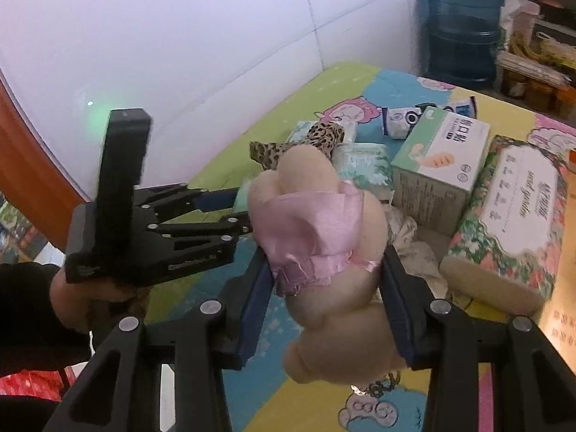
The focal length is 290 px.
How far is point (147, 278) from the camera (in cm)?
14.3
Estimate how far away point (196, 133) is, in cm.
36.0
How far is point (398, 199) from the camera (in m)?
0.24
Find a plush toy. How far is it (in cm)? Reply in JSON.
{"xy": [321, 230], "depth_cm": 9.4}
